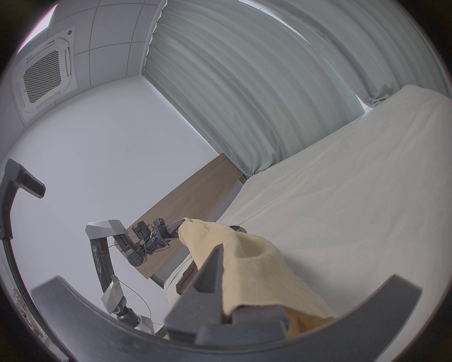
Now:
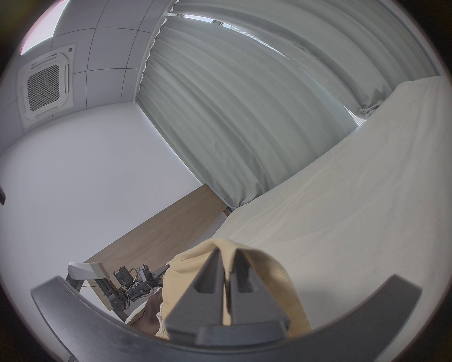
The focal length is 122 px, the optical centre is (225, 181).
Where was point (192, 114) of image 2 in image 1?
[210, 86]
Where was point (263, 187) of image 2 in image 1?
[278, 157]
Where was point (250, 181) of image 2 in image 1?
[267, 151]
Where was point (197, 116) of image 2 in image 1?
[215, 89]
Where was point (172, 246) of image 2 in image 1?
[200, 210]
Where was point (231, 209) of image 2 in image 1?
[246, 177]
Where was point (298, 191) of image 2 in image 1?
[313, 161]
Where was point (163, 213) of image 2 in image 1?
[188, 181]
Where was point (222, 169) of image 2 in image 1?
[240, 139]
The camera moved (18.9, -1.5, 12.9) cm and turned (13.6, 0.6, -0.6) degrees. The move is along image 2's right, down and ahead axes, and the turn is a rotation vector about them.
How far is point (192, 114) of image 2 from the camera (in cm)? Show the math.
Same point in image 1: (210, 86)
Lens distortion: too large to triangulate
Depth by eye ≈ 119.8 cm
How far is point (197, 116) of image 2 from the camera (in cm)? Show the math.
Same point in image 1: (215, 89)
Lens distortion: too large to triangulate
Depth by eye ≈ 117.6 cm
